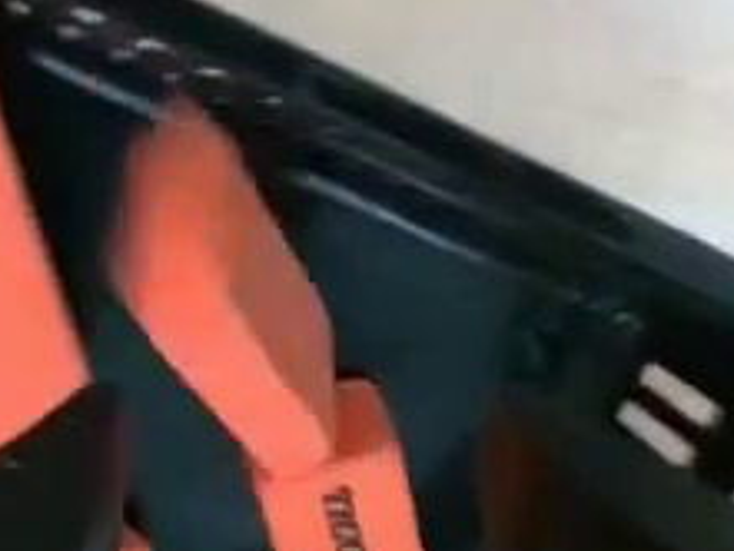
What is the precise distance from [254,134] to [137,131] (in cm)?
1.7

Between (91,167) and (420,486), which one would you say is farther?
(420,486)

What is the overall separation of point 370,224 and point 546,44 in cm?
3.7

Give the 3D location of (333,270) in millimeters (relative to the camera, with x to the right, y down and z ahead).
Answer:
(-6, -1, 165)

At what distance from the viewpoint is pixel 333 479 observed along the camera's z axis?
16.0cm

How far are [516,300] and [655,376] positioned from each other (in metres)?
0.024

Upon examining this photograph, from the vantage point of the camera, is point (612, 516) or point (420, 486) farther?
point (420, 486)

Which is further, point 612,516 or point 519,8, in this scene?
point 519,8

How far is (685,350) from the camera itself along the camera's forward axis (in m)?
0.171

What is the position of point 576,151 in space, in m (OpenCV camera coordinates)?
(0.031, -0.019, 0.170)

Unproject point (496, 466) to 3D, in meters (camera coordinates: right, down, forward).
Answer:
(0.012, 0.018, 0.105)

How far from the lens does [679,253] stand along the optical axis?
116 millimetres

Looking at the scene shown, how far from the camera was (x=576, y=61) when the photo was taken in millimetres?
165

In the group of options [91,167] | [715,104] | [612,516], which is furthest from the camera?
[715,104]

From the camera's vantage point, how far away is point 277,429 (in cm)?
14.6

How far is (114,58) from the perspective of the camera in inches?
5.56

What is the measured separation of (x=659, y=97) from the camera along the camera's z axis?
17.0 centimetres

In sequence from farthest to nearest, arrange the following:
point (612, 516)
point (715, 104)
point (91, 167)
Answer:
point (715, 104)
point (91, 167)
point (612, 516)

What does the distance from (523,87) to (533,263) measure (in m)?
0.027

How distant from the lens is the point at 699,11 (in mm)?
167

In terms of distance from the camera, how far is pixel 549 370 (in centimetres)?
18.1

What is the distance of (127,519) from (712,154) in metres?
0.108

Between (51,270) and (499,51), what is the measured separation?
0.072m
